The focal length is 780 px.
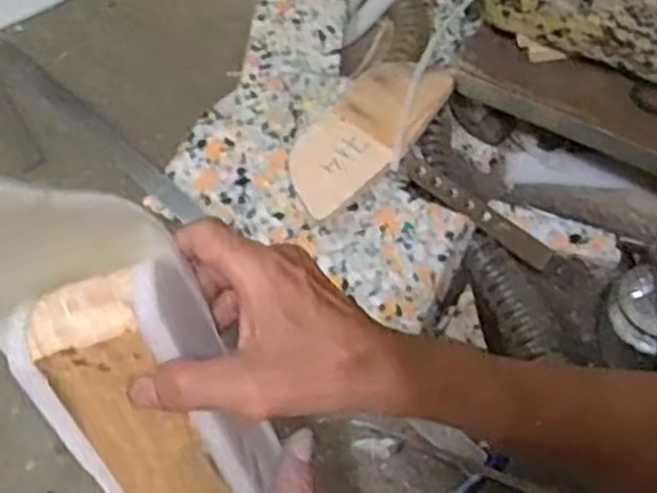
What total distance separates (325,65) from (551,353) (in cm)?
53.7

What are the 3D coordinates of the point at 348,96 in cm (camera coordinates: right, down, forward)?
(2.9, -20.3, 103.7)

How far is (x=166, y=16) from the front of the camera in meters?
1.337

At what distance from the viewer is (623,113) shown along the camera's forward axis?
2.909ft

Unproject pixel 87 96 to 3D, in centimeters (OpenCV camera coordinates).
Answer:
(-37.5, -24.3, 127.3)

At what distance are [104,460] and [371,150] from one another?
25.13 inches

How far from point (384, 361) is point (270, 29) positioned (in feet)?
2.973

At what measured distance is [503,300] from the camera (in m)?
0.941

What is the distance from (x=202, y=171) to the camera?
1.087 m

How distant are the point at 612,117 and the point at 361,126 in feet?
1.045

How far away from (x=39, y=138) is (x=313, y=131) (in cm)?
46.6

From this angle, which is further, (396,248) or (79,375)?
(396,248)

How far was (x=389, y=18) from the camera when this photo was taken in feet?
4.002

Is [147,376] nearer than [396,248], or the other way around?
[147,376]

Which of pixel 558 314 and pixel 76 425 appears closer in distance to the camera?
pixel 76 425

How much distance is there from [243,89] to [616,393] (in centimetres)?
88.9

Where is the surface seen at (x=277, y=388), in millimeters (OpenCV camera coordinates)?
(-21, 62, 372)

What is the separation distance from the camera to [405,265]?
3.114 ft

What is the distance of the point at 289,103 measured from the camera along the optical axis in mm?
1124

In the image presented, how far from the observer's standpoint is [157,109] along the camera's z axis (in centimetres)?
122.8

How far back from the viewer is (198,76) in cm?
125.0
